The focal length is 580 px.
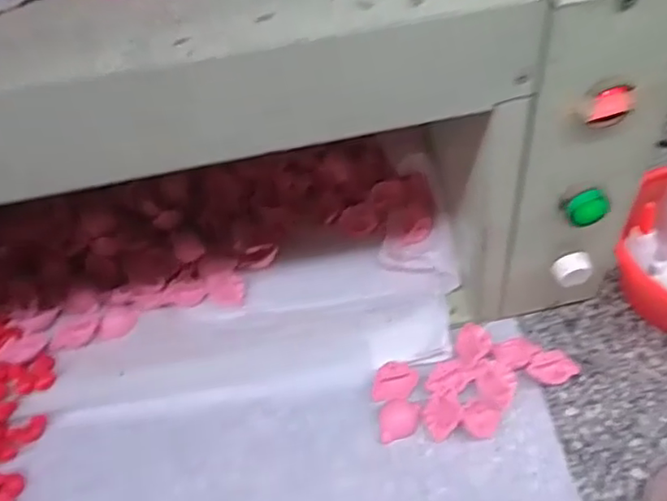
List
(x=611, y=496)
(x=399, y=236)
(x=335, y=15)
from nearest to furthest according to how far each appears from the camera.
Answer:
(x=335, y=15)
(x=611, y=496)
(x=399, y=236)

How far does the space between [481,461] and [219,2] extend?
340 millimetres

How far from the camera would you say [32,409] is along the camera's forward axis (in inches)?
18.95

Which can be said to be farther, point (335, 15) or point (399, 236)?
point (399, 236)

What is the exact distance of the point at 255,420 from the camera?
450 mm

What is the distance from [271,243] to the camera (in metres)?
0.520

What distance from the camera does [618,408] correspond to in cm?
42.5

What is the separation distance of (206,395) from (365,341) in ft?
0.424

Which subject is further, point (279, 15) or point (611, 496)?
point (611, 496)

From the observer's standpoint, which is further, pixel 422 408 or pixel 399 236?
pixel 399 236

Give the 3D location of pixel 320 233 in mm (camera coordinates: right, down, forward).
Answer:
(-10, -16, 530)

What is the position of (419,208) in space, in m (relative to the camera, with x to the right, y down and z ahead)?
(0.076, -0.037, 0.506)

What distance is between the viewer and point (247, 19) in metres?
0.269

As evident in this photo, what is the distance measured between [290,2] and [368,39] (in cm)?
4.3

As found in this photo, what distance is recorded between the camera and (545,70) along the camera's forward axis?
0.943 ft

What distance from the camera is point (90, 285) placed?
52.1 cm

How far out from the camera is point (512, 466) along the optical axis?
16.16 inches

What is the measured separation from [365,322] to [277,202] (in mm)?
149

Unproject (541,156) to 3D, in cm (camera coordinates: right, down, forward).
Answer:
(12.4, -5.6, 33.6)

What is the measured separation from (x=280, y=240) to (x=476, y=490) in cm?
26.0

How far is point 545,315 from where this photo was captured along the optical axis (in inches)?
18.84

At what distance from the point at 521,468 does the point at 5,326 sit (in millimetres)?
423

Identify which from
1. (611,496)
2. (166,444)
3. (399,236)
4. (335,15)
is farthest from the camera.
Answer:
(399,236)
